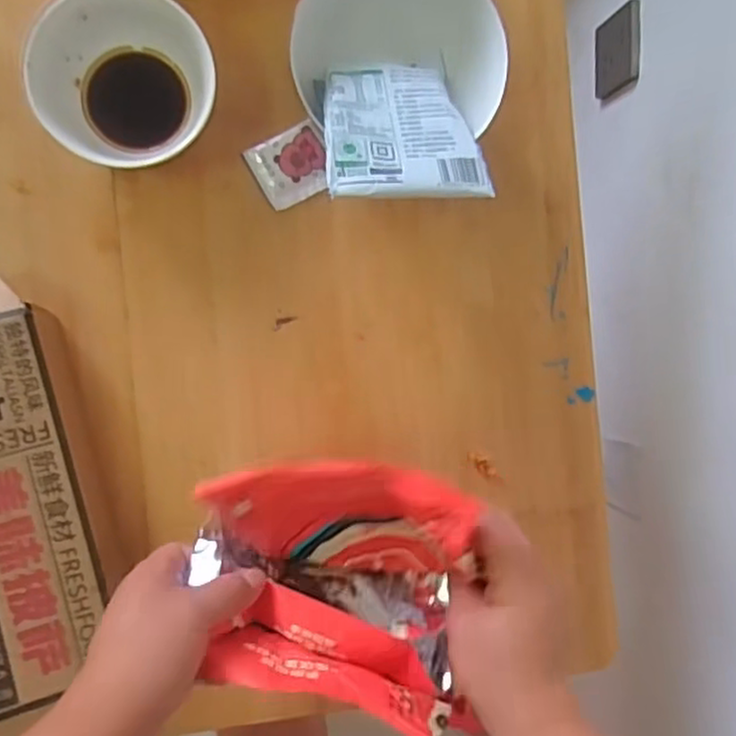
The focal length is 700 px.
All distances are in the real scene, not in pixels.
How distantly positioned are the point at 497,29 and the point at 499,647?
14.38 inches

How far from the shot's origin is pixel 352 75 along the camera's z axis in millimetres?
445

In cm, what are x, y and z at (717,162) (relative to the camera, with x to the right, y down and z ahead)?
(30.8, -18.1, 60.9)

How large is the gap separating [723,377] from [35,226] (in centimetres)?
56.9

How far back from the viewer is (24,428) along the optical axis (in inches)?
17.23

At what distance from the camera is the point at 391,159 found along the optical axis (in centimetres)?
41.2

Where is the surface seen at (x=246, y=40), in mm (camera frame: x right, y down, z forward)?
(-86, -230, 483)

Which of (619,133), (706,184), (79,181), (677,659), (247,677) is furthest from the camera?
(619,133)

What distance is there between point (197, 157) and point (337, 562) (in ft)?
0.960

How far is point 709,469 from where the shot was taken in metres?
0.646

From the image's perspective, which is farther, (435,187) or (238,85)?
(238,85)

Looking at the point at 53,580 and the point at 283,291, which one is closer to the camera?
the point at 53,580

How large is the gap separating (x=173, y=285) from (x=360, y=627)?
0.261m

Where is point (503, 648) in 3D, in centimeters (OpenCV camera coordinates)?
(7.1, 14.6, 37.0)

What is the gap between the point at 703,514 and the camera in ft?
2.165

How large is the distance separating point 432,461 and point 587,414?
0.124 m

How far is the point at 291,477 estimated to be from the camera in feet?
1.225

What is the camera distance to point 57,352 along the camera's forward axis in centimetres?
48.1

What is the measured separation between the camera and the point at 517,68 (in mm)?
517

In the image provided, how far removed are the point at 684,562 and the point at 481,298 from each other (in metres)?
0.371

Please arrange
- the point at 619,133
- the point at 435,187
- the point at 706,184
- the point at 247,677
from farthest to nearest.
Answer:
the point at 619,133 → the point at 706,184 → the point at 435,187 → the point at 247,677

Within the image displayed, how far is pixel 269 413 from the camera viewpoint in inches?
20.00

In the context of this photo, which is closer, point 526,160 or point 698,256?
point 526,160
